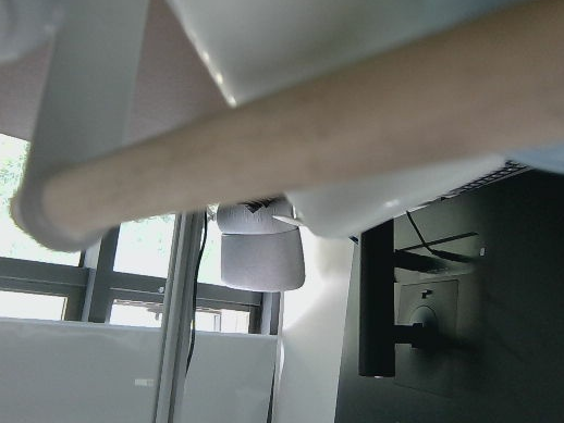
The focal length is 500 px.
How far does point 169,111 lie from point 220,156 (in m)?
0.433

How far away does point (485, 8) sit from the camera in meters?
0.069

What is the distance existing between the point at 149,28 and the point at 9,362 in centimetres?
156.6

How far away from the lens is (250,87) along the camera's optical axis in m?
0.105

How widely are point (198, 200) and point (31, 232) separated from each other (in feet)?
0.150

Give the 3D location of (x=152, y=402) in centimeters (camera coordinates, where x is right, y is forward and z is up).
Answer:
(-16.3, 64.9, -24.2)

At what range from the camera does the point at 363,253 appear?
57.3 centimetres

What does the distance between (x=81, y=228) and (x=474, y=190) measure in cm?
50.8

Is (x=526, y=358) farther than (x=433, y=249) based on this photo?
No

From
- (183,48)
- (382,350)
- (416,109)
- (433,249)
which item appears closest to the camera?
(416,109)

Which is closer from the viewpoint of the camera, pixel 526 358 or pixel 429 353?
pixel 526 358

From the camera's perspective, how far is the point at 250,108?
0.202 ft

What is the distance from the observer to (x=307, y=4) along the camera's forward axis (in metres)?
0.090

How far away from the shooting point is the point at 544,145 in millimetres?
51

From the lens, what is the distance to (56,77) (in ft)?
0.350

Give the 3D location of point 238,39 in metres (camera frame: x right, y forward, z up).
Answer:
(-0.009, 0.101, 0.035)

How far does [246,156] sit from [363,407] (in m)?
0.680

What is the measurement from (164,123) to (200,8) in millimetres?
420

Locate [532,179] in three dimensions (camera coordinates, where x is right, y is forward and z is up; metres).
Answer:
(0.235, 0.464, 0.030)

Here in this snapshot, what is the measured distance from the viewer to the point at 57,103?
0.348 feet

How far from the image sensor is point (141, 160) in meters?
0.076

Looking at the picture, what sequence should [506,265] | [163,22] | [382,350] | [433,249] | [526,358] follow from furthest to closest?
1. [433,249]
2. [382,350]
3. [506,265]
4. [526,358]
5. [163,22]
